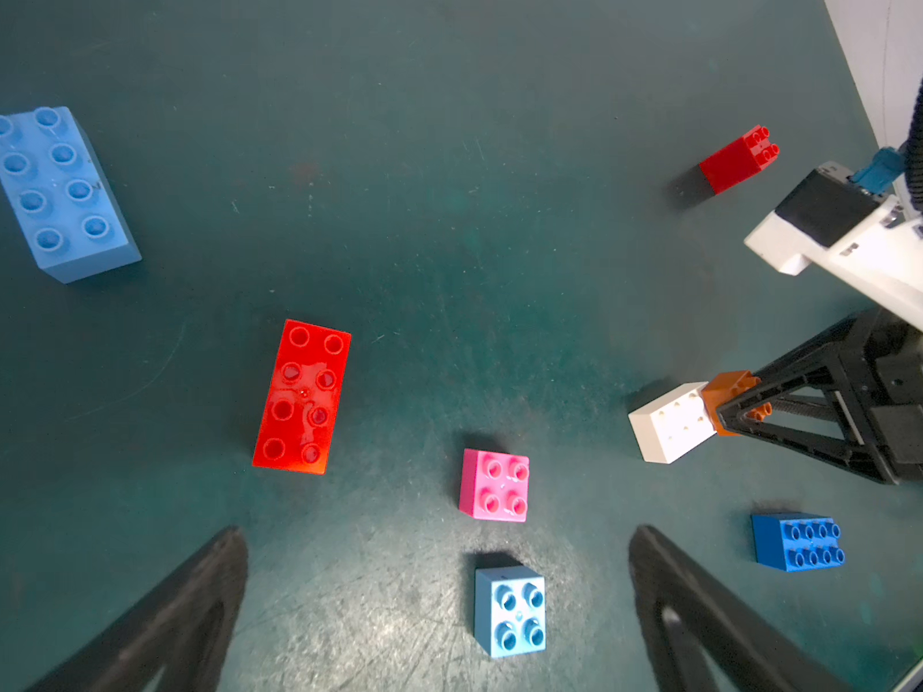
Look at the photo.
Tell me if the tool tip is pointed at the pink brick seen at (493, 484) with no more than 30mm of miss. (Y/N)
N

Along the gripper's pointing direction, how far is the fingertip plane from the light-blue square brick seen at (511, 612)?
51mm

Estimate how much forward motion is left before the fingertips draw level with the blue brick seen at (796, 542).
122mm

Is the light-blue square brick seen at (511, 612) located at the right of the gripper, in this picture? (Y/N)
Y

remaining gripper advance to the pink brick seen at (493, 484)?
85mm

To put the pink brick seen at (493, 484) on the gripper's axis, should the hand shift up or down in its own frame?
down

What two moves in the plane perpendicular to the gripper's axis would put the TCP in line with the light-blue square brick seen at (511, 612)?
right by 36mm and down by 112mm

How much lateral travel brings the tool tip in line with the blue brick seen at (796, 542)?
right by 256mm

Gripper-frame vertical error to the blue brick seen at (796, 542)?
down by 159mm

